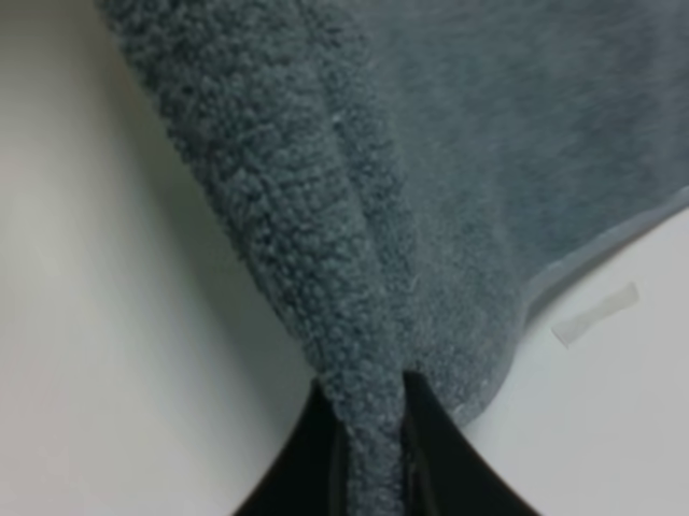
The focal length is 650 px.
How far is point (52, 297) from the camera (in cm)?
23.4
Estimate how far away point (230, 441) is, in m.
0.245
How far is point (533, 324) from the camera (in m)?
0.270
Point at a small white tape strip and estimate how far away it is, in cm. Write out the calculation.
Position in the image: (567, 330)
Edges: (557, 338), (637, 293)
Span in the image = √((637 - 557)² + (338 - 293)²) = 92 px
Physical span ≈ 4.0 cm
Depth = focal length · physical span / span in the image = 650 · 4.0 / 92 = 28.3 cm
